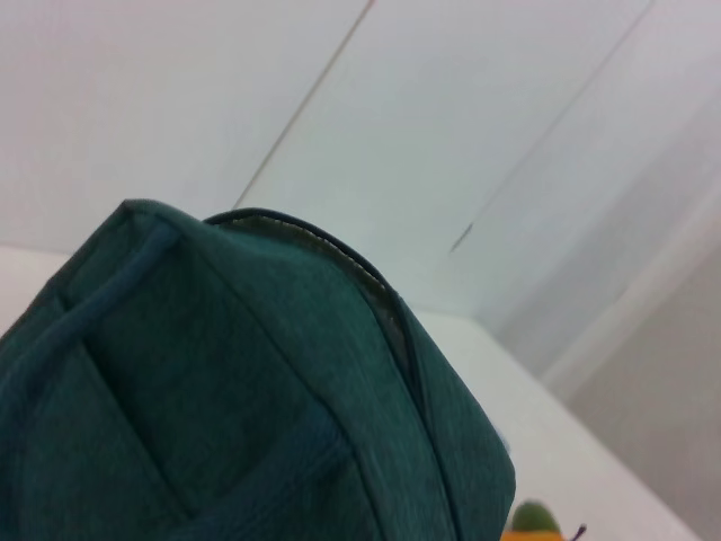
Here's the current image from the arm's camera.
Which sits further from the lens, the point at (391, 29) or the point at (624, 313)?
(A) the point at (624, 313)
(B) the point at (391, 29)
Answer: A
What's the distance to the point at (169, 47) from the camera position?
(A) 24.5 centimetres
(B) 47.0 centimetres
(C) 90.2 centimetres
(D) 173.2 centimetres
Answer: B
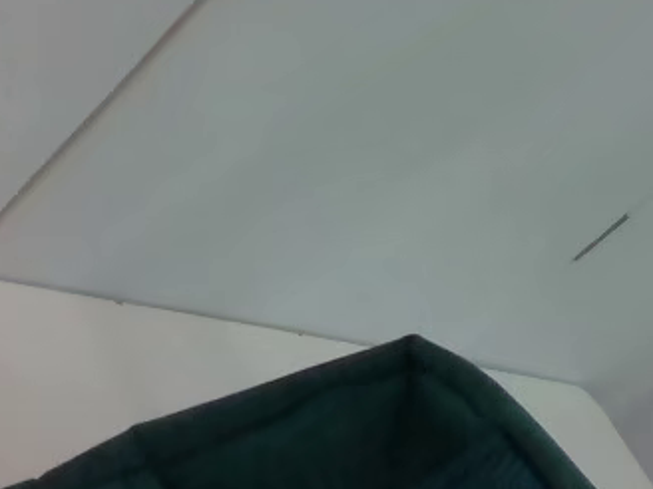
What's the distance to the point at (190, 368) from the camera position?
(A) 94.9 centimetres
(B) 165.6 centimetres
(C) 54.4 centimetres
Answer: C
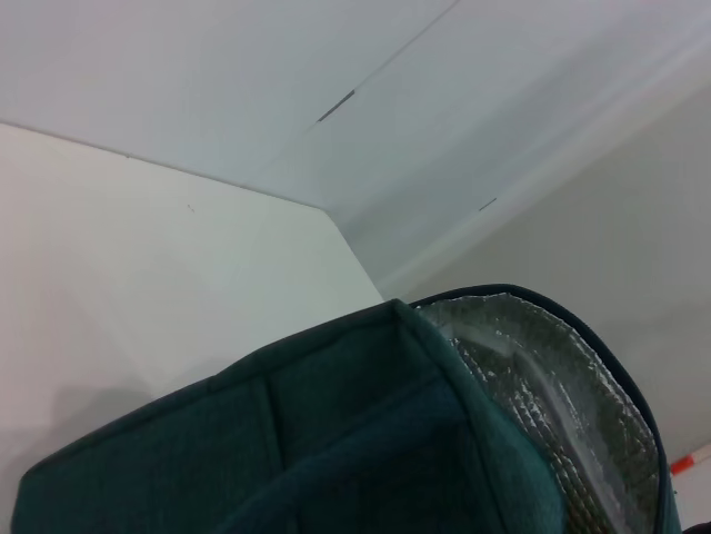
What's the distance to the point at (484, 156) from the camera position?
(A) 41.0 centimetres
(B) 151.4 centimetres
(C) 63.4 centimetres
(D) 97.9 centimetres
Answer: D
